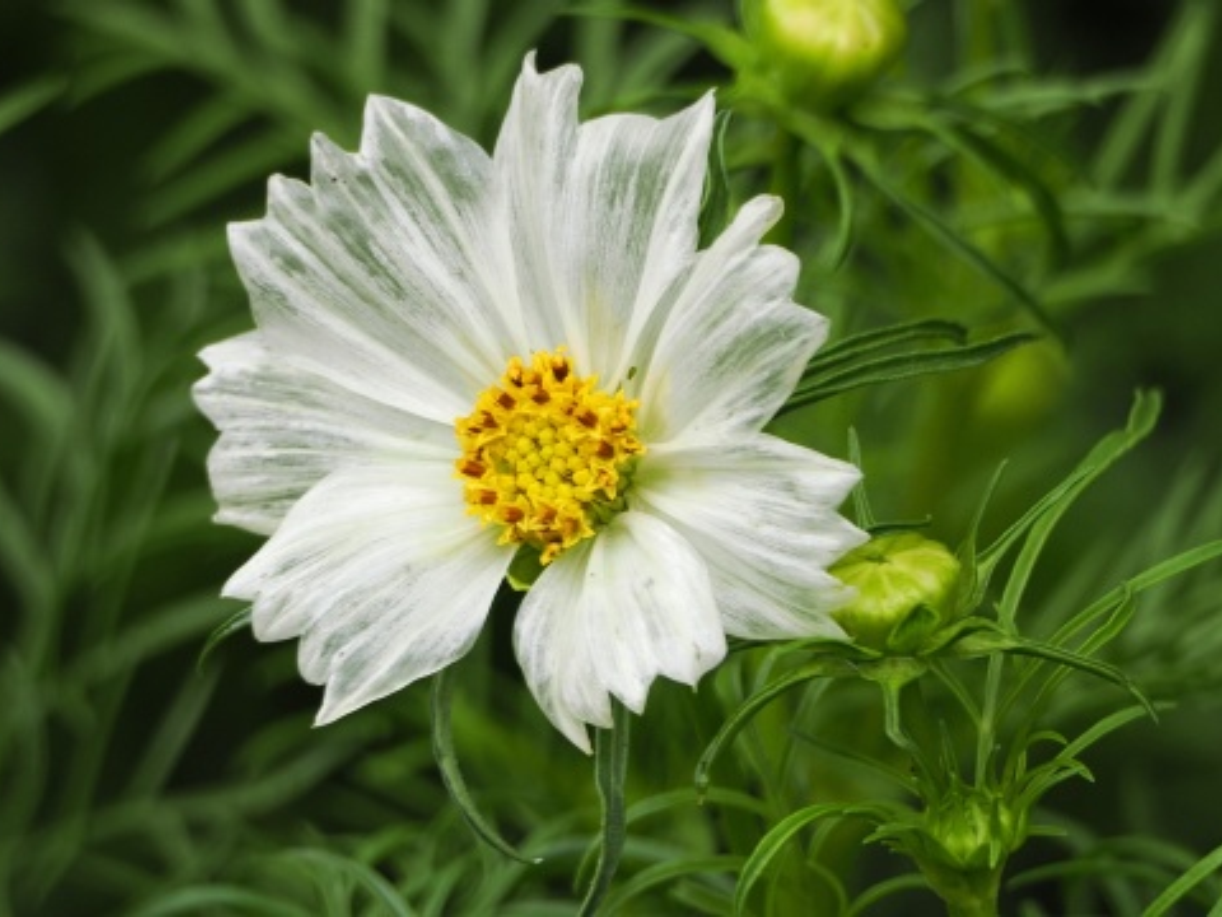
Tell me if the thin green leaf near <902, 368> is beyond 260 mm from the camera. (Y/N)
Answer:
Y
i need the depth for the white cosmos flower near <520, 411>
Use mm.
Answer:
I'd estimate 384 mm.
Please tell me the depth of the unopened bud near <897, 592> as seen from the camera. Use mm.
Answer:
Roughly 357 mm.
